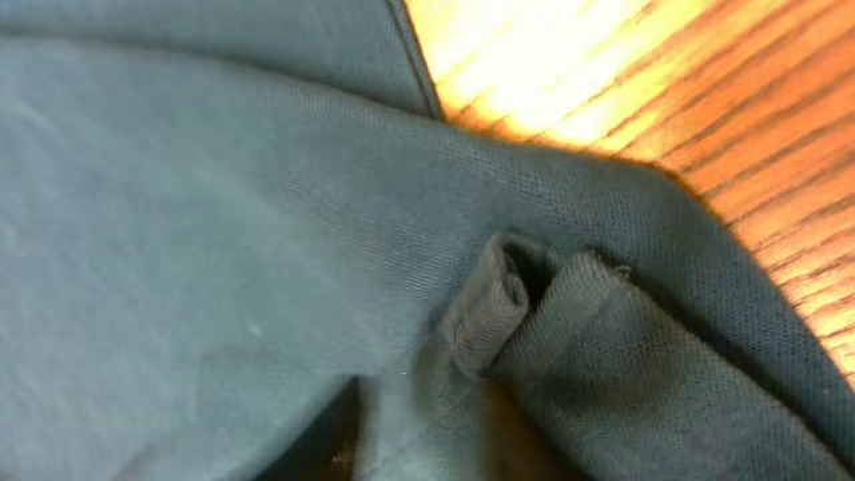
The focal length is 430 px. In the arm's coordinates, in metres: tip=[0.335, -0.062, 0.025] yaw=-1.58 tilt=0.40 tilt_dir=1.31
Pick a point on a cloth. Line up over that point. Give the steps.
Cloth: pixel (254, 214)
Where the gripper would land: (457, 343)
Error right in the image ≈ -0.074 m
Error up in the image ≈ 0.024 m
Image right, in the arm's axes = (cos(yaw), sin(yaw)) = (cos(-1.58), sin(-1.58)) = (-0.009, -1.000)
Image up, in the arm's axes = (-sin(yaw), cos(yaw)) = (1.000, -0.009)
Move = error right × image right + error up × image up = -0.074 × (-0.009, -1.000) + 0.024 × (1.000, -0.009) = (0.025, 0.074) m
New position = tip + move = (0.335, -0.062) + (0.025, 0.074) = (0.360, 0.012) m
Length of the move = √(0.025² + 0.074²) = 0.078 m
Lined up already (within 0.02 m)? 0.078 ≥ 0.02, so no
